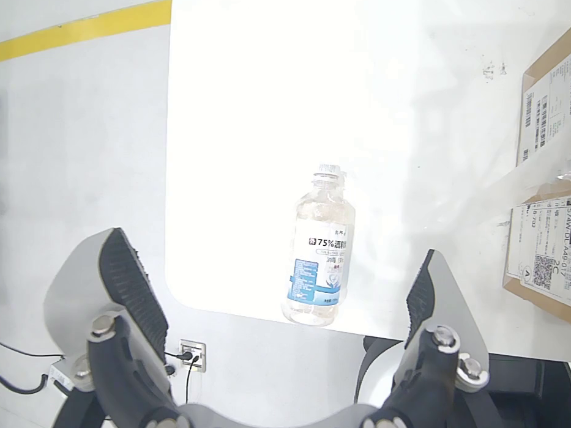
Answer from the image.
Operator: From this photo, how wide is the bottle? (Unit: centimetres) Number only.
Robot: 6.9
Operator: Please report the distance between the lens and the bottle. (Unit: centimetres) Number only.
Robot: 31.2
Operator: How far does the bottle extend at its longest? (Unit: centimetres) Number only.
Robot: 17.9
